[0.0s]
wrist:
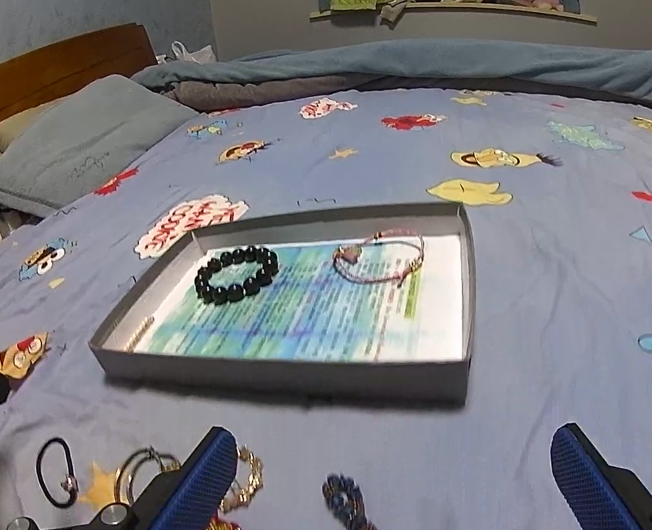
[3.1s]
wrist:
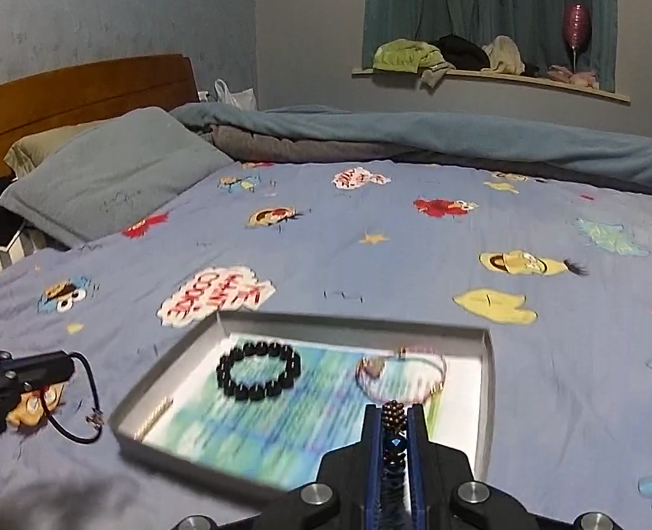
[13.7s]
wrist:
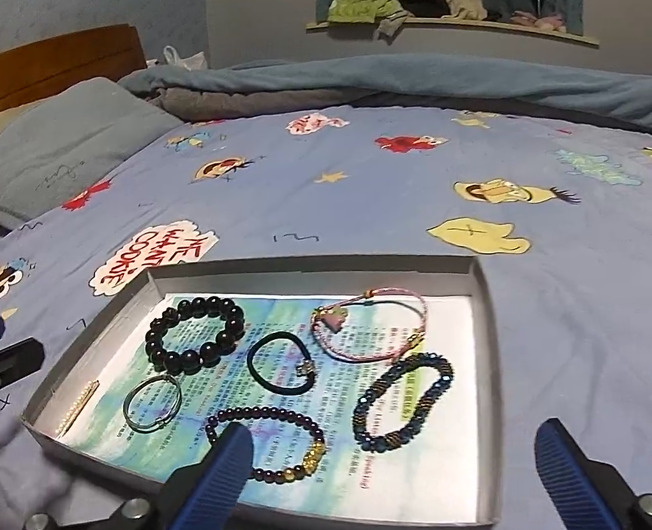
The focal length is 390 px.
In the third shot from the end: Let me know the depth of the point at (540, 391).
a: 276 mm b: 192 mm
b
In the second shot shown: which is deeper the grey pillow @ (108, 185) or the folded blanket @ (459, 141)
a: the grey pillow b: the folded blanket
b
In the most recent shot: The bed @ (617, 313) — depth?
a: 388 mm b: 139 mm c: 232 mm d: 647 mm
c
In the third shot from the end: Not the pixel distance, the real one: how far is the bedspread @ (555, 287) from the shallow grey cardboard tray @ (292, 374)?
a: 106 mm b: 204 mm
b
